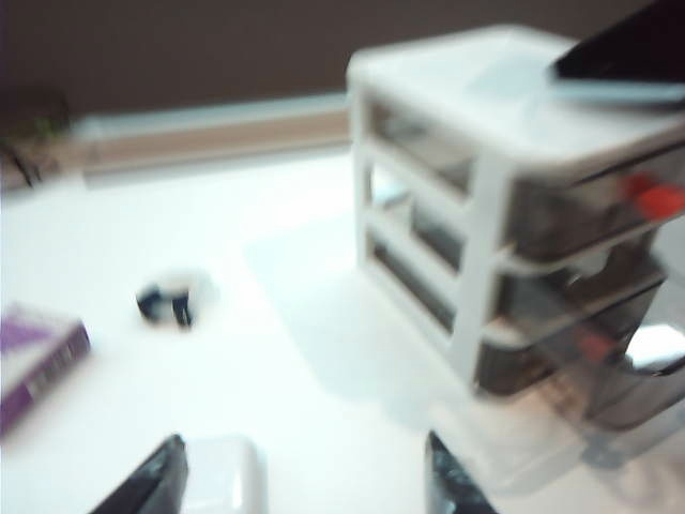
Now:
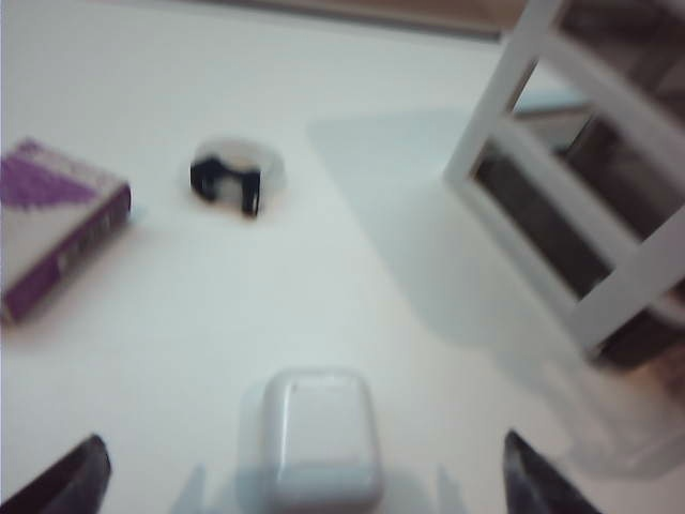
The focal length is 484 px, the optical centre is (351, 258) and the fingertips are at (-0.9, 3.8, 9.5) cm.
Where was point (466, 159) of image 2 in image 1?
[361, 246]
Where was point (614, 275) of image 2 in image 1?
[458, 313]
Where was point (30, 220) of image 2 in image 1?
[7, 360]
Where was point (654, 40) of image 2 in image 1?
[432, 131]
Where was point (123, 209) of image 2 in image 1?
[83, 341]
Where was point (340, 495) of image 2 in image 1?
out of view
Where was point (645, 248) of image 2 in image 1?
[462, 285]
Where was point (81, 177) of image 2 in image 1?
[47, 322]
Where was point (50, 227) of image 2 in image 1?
[20, 363]
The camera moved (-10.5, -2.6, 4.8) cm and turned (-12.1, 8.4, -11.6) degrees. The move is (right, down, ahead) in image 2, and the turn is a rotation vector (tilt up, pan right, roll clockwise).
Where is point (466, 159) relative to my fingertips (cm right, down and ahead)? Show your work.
In image 1: (361, 246)
Lens distortion: small
Without the rotation = (361, 246) rotated by (12.1, -8.4, 11.6) degrees = (302, 137)
Shift in x = 302 - 466 = -164 px
Pixels from centre = 302 - 351 = -49 px
Depth = (focal length * move right - pixels from centre * move ahead) / shift = (484 * (-10.5) - (-49) * 4.8) / (-164) = (-5082 - (-235.2)) / (-164) = -4846.8 / (-164) = 29.6 cm
Right of the camera = (x - centre x) * depth / focal length = (466 - 351) * 29.6 / 484 = 7.0 cm
Down from the camera = (y - centre y) * depth / focal length = (159 - 258) * 29.6 / 484 = -6.1 cm
Offset = (right, down, depth) - fingertips = (7.0, -6.1, 29.6) - (-0.9, 3.8, 9.5) = (7.9, -9.9, 20.1) cm
Would closing now pinch that exact spot? no
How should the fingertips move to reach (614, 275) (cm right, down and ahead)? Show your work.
In image 1: (458, 313)
Lens distortion: small
Without the rotation = (458, 313) rotated by (12.1, -8.4, 11.6) degrees = (383, 224)
Shift in x = 383 - 614 = -231 px
Pixels from centre = 383 - 351 = 32 px
Depth = (focal length * move right - pixels from centre * move ahead) / shift = (484 * (-10.5) - 32 * 4.8) / (-231) = (-5082 - 153.6) / (-231) = -5235.6 / (-231) = 22.7 cm
Right of the camera = (x - centre x) * depth / focal length = (614 - 351) * 22.7 / 484 = 12.3 cm
Down from the camera = (y - centre y) * depth / focal length = (275 - 258) * 22.7 / 484 = 0.8 cm
Offset = (right, down, depth) - fingertips = (12.3, 0.8, 22.7) - (-0.9, 3.8, 9.5) = (13.2, -3.0, 13.2) cm
Would closing now pinch that exact spot? no
